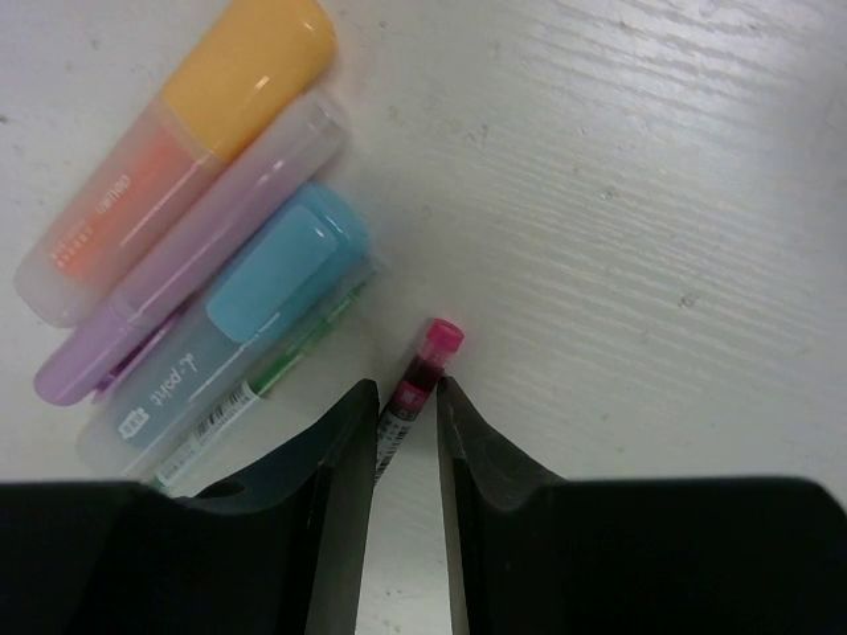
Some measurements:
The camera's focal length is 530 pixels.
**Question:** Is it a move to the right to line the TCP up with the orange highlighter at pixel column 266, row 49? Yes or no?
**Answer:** no

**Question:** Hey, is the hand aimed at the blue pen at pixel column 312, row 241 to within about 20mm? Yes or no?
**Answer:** no

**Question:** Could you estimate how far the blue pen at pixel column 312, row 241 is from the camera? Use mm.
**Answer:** 127

